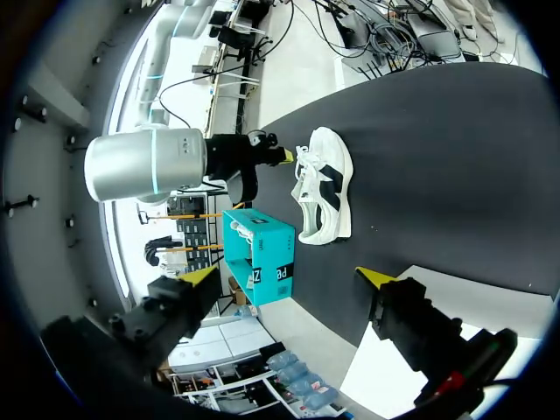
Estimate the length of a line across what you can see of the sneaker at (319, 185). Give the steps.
Real size ≈ 12.2 cm
Endpoints: (296, 185), (348, 187)
Size in pixels = √((348 − 296)² + (187 − 185)²) = 52 px
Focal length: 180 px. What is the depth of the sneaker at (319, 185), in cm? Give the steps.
Distance from the camera = focal length × real size ÷ size in pixels = 180 × 12.2 ÷ 52 = 42.2 cm
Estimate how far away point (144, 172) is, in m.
0.186
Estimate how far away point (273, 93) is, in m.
2.256
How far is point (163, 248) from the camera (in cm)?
228.4
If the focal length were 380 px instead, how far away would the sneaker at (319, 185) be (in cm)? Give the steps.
Distance from the camera = focal length × real size ÷ size in pixels = 380 × 12.2 ÷ 52 = 89.2 cm
